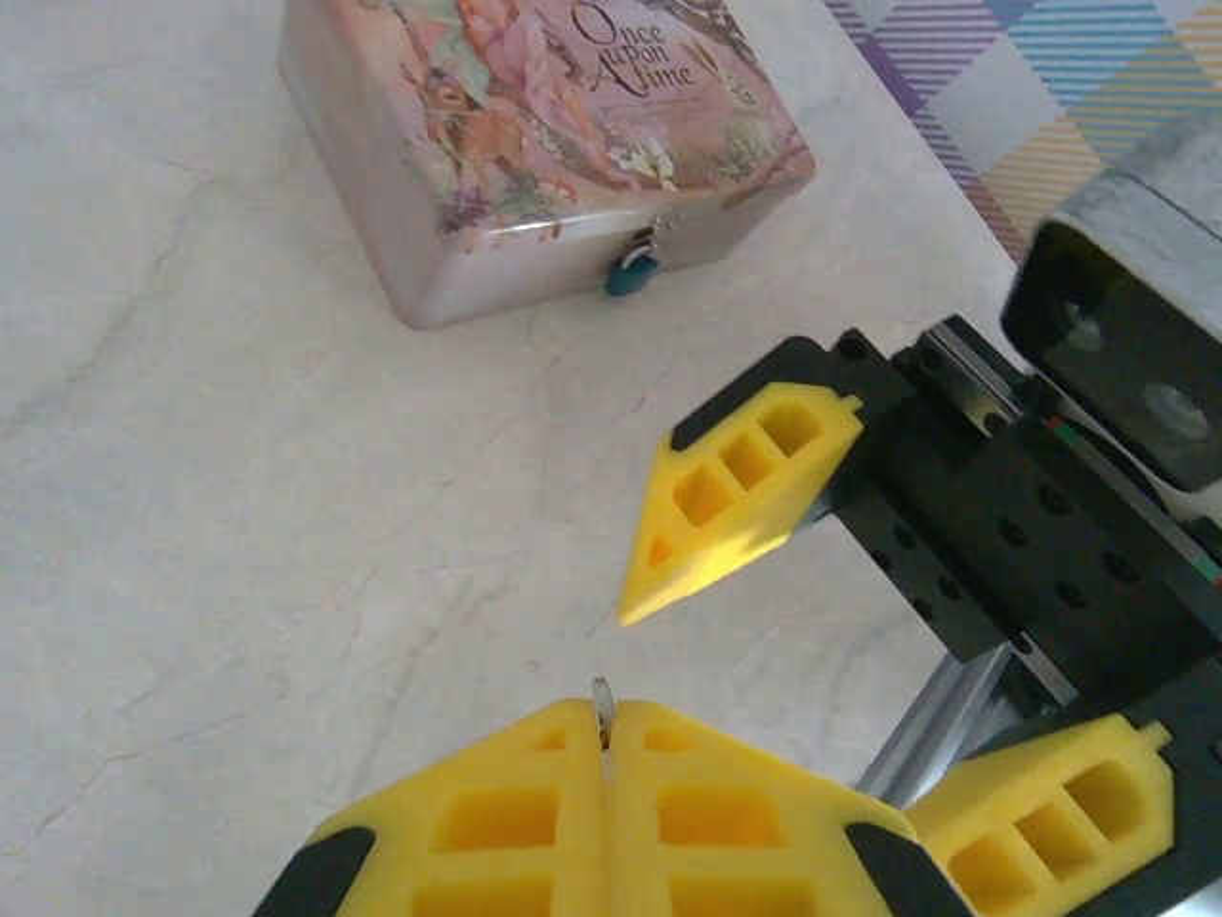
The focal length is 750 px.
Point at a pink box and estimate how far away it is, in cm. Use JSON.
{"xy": [516, 134], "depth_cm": 33.2}
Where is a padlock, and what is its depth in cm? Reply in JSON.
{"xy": [632, 272], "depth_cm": 40.0}
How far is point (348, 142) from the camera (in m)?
0.348
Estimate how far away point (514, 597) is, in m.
0.350
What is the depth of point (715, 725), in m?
0.374
